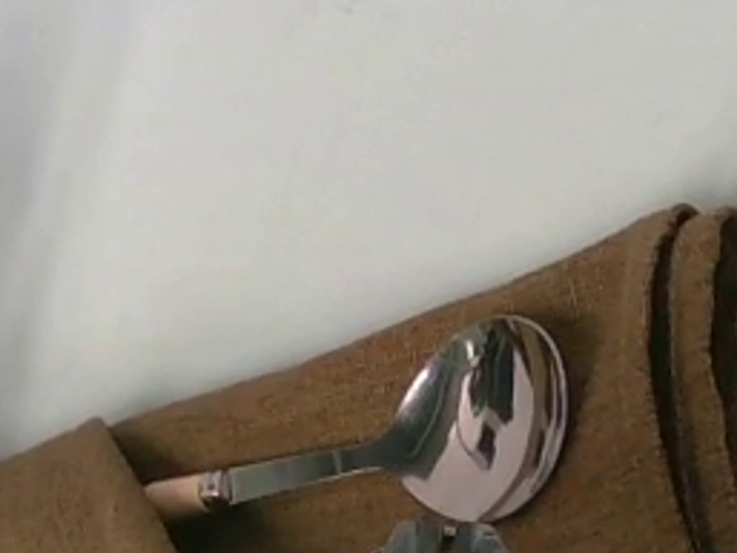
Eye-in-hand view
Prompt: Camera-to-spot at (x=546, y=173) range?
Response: 23.1cm.

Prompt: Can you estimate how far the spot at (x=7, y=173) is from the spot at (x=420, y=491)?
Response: 18.7cm.

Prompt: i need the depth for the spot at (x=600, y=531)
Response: 19.7cm.

